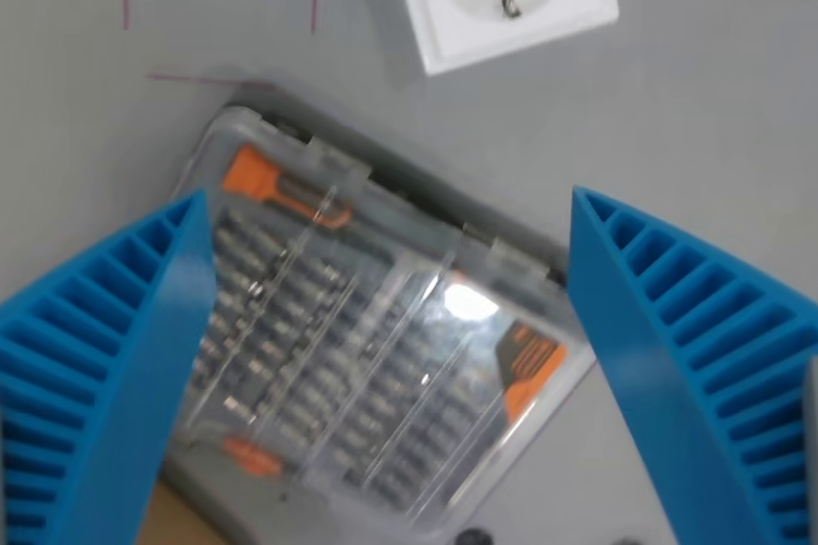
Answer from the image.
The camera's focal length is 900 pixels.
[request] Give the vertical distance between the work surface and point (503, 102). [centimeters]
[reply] 0.0
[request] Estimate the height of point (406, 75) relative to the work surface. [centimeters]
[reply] 0.0
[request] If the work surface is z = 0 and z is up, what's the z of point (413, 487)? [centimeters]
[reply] 2.5
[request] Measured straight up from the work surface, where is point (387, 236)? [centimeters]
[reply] 1.8
